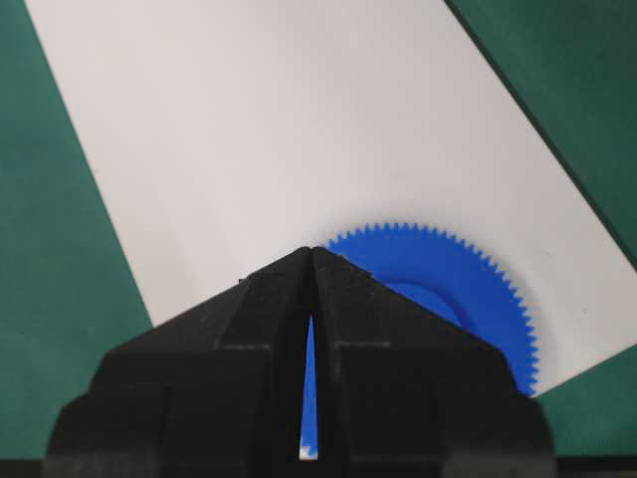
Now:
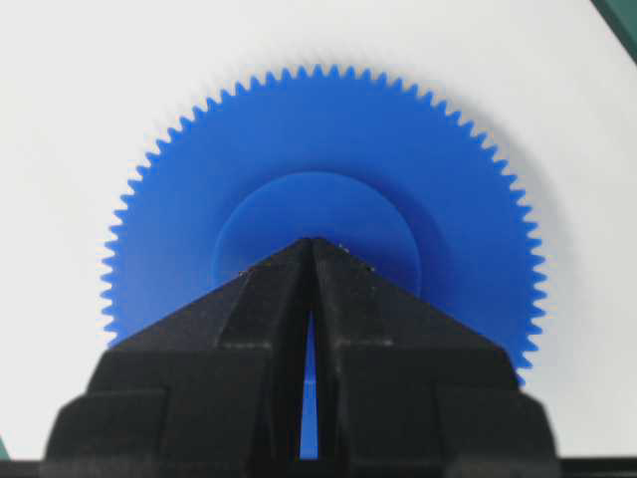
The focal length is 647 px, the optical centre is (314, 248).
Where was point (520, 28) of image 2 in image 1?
[420, 81]
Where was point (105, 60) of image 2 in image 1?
[201, 91]
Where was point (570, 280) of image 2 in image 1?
[444, 204]
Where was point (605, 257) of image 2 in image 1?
[463, 192]
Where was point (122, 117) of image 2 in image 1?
[207, 119]
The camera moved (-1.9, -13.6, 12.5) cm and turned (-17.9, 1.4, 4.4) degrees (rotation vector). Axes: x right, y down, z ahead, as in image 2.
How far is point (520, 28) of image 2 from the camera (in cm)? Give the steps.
Match in image 1: (420, 81)
Lens distortion: small
Corrected for the turn = (420, 81) rotated by (17.9, -1.4, -4.4) degrees = (395, -170)
Parallax in y = -170 - 28 = -198 px
Pixels from centre = -170 - 248 = -418 px
Depth = (focal length · move down - pixels from centre · move ahead) / parallax = (647 · (-13.6) - (-418) · 12.5) / (-198) = (-8799.2 - (-5225)) / (-198) = -3574.2 / (-198) = 18.1 cm
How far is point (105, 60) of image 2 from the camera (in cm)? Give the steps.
Match in image 1: (201, 91)
Lens distortion: small
Corrected for the turn = (201, 91) rotated by (17.9, -1.4, -4.4) degrees = (146, -139)
Parallax in y = -139 - 60 = -199 px
Pixels from centre = -139 - 248 = -387 px
Depth = (focal length · move down - pixels from centre · move ahead) / parallax = (647 · (-13.6) - (-387) · 12.5) / (-199) = (-8799.2 - (-4837.5)) / (-199) = -3961.7 / (-199) = 19.9 cm
